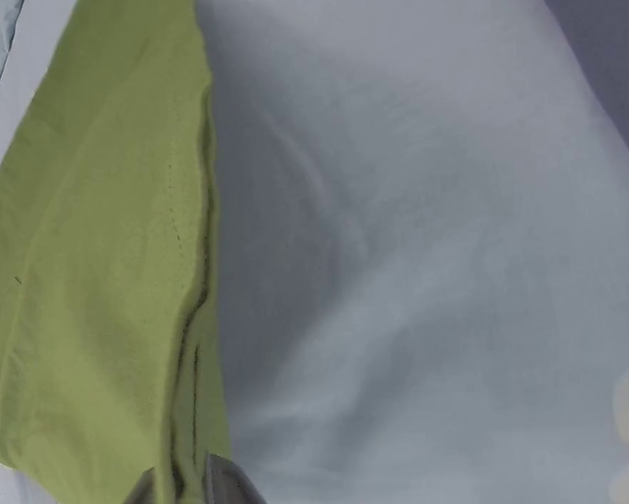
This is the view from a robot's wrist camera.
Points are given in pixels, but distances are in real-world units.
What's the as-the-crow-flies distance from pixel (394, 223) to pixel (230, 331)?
7 cm.
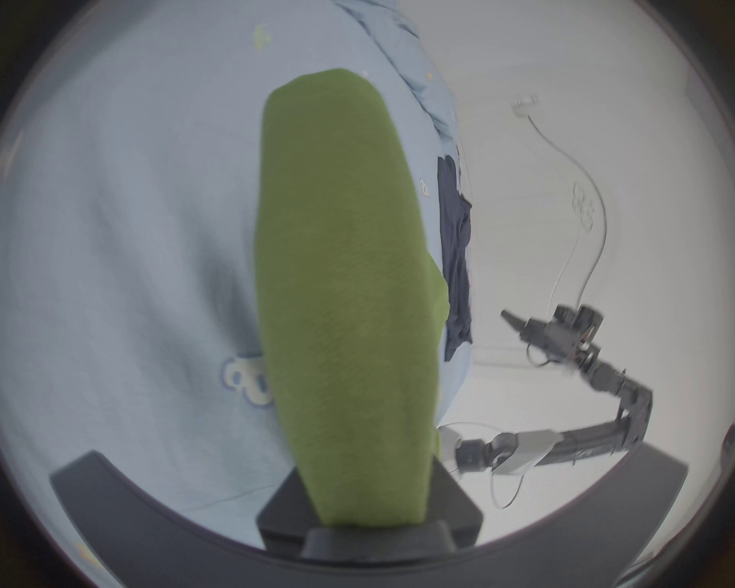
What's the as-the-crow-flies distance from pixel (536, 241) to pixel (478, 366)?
59 cm.
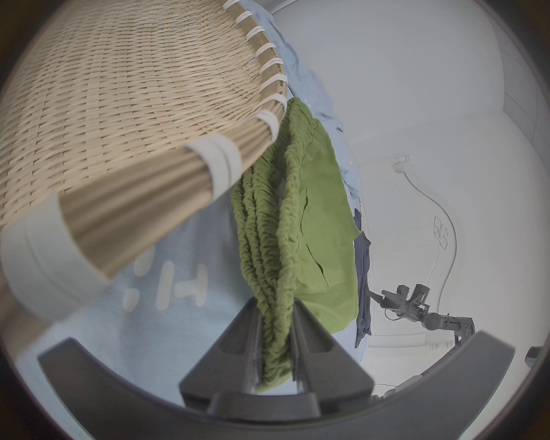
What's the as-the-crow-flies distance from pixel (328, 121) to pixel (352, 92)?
112 cm.
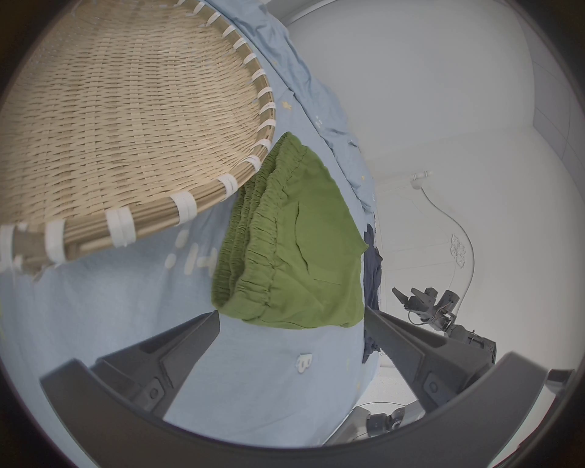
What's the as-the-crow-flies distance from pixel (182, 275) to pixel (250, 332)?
9 cm.
